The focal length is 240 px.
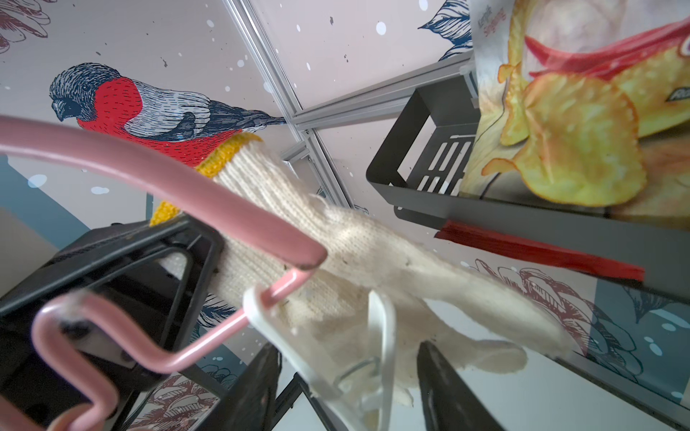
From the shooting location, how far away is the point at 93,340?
9.7 centimetres

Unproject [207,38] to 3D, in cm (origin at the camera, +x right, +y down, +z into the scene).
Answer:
(-28.8, -33.7, 49.9)

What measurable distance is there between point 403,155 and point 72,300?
26.4 cm

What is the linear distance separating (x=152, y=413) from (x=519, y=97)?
86.2 centimetres

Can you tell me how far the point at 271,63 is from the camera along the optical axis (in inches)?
21.56

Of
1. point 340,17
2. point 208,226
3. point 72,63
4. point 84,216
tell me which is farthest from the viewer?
point 84,216

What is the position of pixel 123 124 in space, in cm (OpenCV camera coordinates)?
(-42.3, -15.7, 45.7)

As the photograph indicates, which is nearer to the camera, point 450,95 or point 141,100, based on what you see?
point 450,95

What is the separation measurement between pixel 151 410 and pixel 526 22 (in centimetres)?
87.1

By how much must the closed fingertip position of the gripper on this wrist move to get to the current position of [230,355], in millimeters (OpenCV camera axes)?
(-309, 302, 550)

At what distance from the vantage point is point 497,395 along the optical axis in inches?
14.56

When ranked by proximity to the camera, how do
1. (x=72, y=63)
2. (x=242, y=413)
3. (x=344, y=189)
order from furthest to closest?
(x=344, y=189) → (x=72, y=63) → (x=242, y=413)

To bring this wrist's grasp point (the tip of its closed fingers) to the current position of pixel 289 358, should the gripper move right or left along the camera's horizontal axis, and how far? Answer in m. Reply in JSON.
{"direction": "left", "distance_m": 0.018}

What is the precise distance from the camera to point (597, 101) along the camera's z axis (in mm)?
110

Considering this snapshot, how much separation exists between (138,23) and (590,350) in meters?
0.919

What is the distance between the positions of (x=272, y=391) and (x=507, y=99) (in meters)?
0.204

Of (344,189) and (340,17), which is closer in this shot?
(340,17)

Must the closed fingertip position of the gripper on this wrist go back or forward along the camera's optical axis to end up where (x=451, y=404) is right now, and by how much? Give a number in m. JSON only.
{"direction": "back", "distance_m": 0.028}

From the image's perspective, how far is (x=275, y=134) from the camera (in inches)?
23.96

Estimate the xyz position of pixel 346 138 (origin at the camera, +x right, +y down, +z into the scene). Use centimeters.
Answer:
(0.2, -16.0, 55.4)

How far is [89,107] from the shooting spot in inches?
16.96

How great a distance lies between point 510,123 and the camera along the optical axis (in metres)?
0.162

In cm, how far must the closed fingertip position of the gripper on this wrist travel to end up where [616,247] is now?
13.3

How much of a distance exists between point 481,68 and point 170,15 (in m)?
0.579

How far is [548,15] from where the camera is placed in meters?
0.108

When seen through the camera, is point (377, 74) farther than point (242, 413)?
Yes

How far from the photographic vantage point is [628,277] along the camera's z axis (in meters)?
0.126
